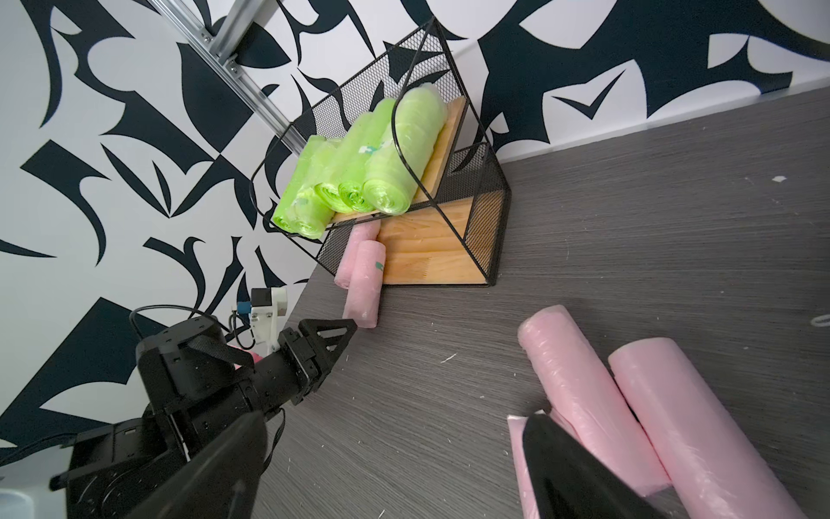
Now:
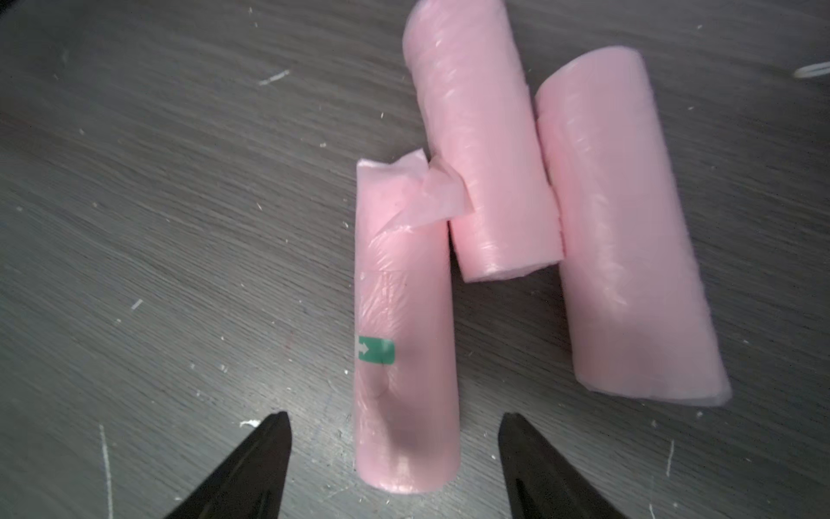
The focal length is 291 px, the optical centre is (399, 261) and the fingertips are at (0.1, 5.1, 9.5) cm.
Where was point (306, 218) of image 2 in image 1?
[479, 448]
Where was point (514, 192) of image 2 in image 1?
[612, 432]
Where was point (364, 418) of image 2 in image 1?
out of view
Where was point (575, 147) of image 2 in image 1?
[646, 396]
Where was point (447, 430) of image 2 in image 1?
out of view
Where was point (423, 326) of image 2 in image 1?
out of view
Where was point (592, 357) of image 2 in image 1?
out of view
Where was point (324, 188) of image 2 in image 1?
[487, 426]
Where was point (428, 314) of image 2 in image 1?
out of view
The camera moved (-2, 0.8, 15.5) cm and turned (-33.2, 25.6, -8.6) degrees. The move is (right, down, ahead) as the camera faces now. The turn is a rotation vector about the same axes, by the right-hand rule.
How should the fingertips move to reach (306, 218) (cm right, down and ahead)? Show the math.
In image 1: (479, 448)
Lens distortion: small, but non-square pixels can throw off triangulation
Depth ~ 18.6 cm
Right of the camera ~ -5.9 cm
Down from the camera ~ -2.6 cm
From the fingertips = (right, down, depth) - fingertips = (-5.9, -2.6, 18.6) - (0.1, 5.1, 9.5) = (-6.0, -7.7, 9.1) cm
Between the fingers? no
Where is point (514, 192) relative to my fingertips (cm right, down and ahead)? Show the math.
In image 1: (612, 432)
Lens distortion: small, but non-square pixels can throw off triangulation
Depth ~ 12.6 cm
Right of the camera ~ 5.0 cm
Down from the camera ~ -2.8 cm
From the fingertips = (right, down, depth) - fingertips = (5.0, -2.8, 12.6) - (0.1, 5.1, 9.5) = (4.9, -7.9, 3.1) cm
Between the fingers? no
